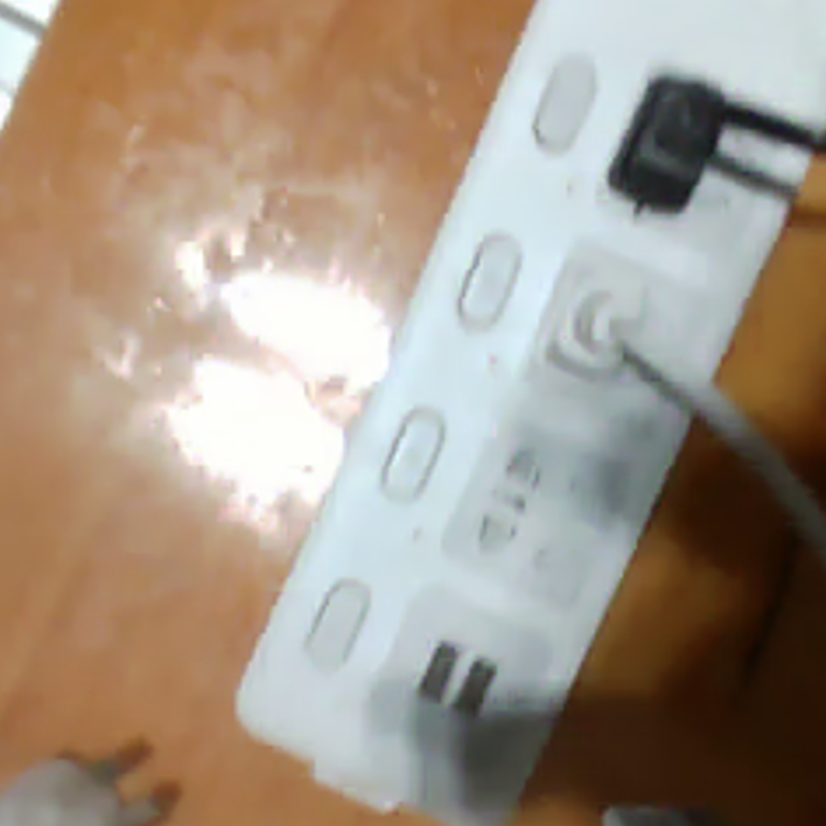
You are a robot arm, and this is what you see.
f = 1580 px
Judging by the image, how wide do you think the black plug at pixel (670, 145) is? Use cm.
1.9cm

